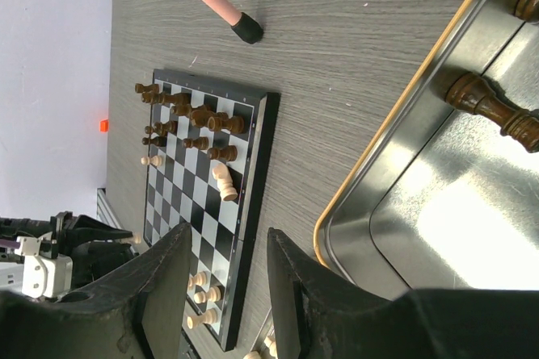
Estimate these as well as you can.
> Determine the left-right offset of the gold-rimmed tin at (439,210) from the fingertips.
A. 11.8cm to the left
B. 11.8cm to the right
B
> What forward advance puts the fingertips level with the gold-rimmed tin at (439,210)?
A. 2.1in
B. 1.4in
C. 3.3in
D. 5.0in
B
